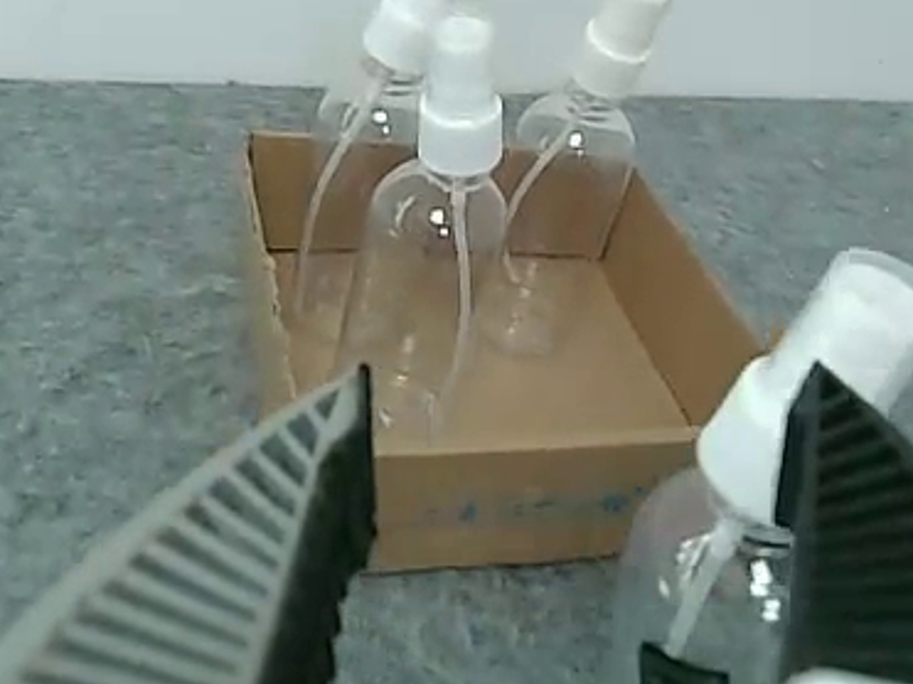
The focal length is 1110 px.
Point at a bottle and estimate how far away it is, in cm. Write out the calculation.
Pixel: (436, 212)
Edge pixels: (371, 207), (501, 243)
Span in the image = sqrt((501 - 371)^2 + (243 - 207)^2) = 135 px
Physical span: about 4.1 cm
Depth = focal length * physical span / span in the image = 1110 * 4.1 / 135 = 33.7 cm
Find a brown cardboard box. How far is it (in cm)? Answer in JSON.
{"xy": [547, 458], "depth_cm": 30.6}
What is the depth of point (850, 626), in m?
0.086
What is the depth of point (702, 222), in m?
0.530
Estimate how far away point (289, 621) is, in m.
0.088
